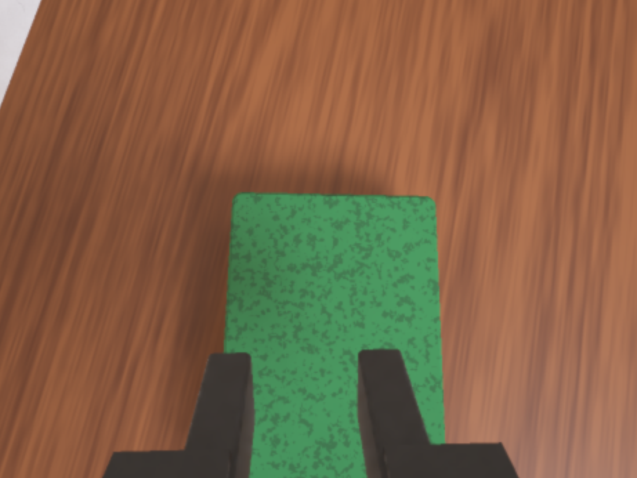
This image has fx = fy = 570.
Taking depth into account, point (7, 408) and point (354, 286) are 5 in apart.
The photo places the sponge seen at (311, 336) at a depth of 7 in.
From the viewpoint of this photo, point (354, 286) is 7 in away.
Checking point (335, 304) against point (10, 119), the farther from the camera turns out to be point (10, 119).
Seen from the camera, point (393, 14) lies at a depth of 10 in.
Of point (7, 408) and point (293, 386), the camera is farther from point (7, 408).
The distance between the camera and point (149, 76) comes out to 9 in.
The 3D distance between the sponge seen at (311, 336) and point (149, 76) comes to 5 in.
